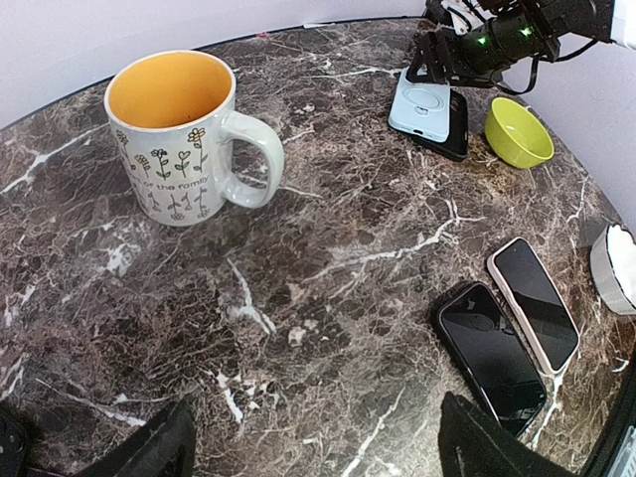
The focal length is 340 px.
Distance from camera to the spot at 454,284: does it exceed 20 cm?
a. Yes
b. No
a.
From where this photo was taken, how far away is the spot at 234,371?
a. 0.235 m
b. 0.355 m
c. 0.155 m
a.
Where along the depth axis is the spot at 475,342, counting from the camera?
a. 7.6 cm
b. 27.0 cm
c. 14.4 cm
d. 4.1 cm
b.
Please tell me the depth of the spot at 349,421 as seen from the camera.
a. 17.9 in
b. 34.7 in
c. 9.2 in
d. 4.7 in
c.
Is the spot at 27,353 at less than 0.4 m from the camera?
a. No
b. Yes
b.
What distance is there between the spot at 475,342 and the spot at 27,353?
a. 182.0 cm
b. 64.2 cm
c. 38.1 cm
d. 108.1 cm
c.
